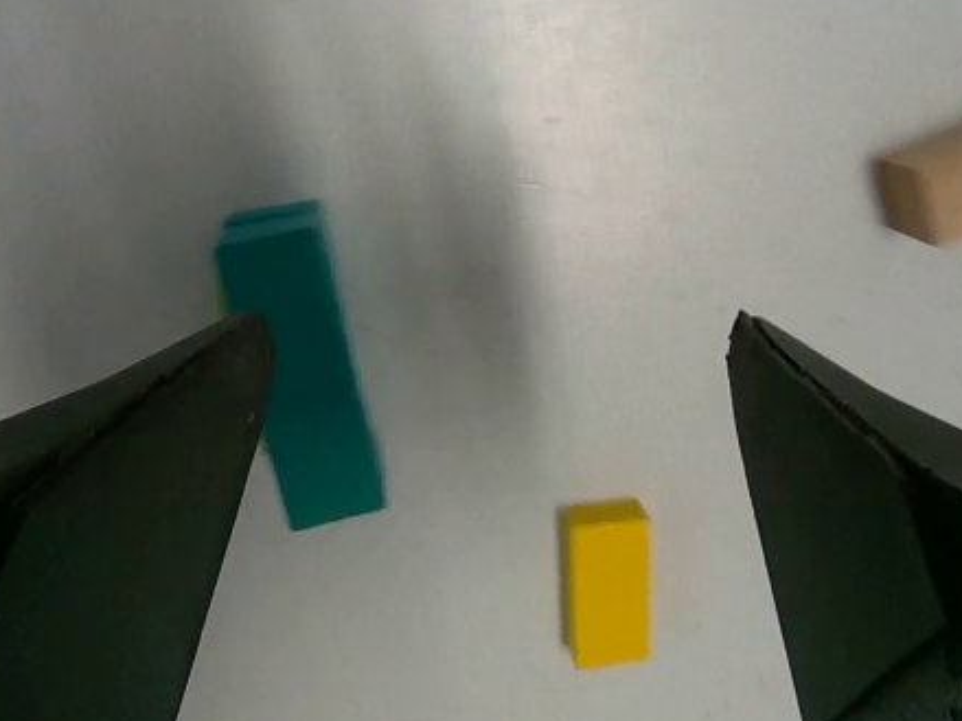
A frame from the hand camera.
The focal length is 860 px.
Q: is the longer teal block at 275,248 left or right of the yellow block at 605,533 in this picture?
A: left
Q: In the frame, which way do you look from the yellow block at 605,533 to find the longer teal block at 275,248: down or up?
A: up
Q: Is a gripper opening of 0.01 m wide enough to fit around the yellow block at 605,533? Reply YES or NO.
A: NO
